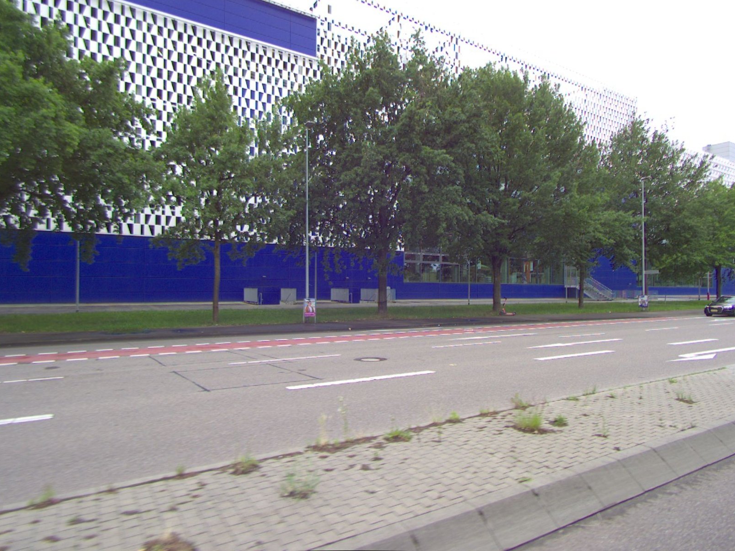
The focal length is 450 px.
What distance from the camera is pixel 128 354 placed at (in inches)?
424

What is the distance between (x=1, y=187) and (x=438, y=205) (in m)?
19.1

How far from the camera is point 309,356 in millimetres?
10338

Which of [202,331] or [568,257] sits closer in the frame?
[202,331]

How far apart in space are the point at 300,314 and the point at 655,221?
32693 millimetres

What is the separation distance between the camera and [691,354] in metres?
10.0

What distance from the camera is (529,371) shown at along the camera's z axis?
796 centimetres

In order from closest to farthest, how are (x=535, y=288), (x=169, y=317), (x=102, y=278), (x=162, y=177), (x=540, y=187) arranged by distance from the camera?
(x=162, y=177), (x=169, y=317), (x=540, y=187), (x=102, y=278), (x=535, y=288)

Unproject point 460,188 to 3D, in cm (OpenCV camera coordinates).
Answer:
(571, -519, 2812)

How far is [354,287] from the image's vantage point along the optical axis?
140ft

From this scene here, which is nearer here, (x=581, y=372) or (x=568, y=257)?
(x=581, y=372)

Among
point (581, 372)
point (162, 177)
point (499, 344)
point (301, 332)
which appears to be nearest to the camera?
point (581, 372)

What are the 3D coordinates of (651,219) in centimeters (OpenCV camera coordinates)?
(2451, -466, 3983)

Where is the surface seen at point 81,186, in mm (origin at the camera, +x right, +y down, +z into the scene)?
(-12698, -3818, 19752)

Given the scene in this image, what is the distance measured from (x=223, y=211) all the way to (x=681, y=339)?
738 inches

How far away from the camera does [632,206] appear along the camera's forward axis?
41733 millimetres

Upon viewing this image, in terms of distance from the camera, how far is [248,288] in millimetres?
35578

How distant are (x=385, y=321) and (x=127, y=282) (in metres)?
20.6

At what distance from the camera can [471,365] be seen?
879cm

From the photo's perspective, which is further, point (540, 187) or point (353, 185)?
point (540, 187)

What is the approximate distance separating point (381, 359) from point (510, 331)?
870cm

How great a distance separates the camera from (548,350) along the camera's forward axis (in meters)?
11.0

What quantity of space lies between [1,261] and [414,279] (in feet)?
111
